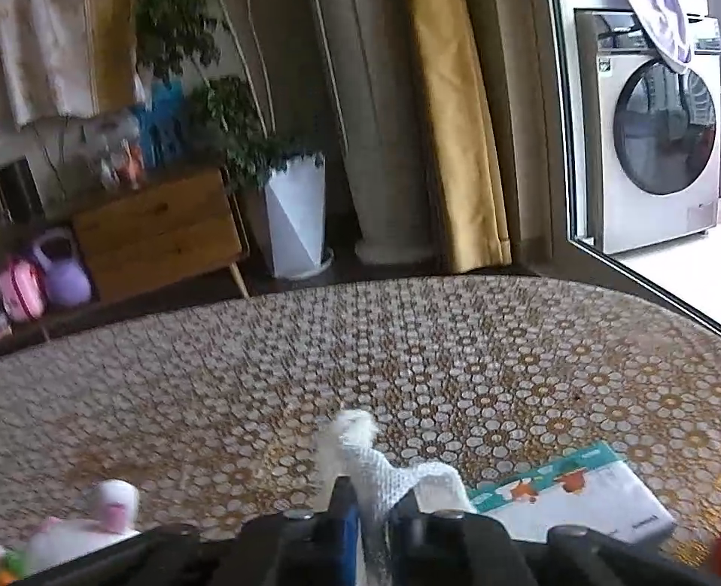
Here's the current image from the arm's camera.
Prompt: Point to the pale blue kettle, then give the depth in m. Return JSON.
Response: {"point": null, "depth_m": null}

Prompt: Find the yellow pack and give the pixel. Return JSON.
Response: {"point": null}

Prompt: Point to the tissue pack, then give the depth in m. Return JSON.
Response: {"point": [574, 500], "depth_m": 0.30}

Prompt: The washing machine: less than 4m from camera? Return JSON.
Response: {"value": true}

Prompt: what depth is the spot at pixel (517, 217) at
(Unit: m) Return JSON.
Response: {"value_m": 1.63}

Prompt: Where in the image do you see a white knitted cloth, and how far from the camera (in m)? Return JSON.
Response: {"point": [385, 477], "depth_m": 0.12}

